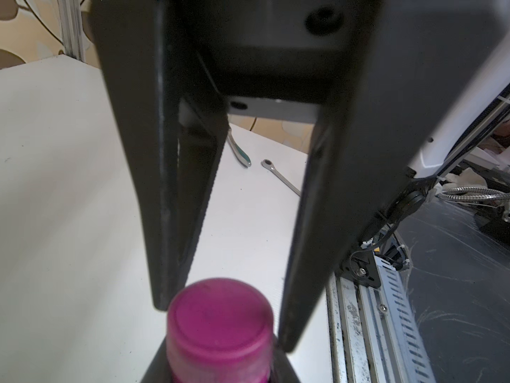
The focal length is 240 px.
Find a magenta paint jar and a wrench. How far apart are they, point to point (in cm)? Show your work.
Magenta paint jar: pixel (220, 316), depth ~ 7.2 cm
Wrench: pixel (267, 163), depth ~ 50.0 cm
Gap in the image plane ~ 15.7 cm
Depth gap = 50.0 - 7.2 = 42.8 cm
Total distance = sqrt(gap in the image plane**2 + depth gap**2) = sqrt(15.7**2 + 42.8**2) = 45.6 cm
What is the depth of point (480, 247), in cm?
50.9
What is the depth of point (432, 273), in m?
0.409
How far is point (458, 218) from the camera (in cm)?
57.6
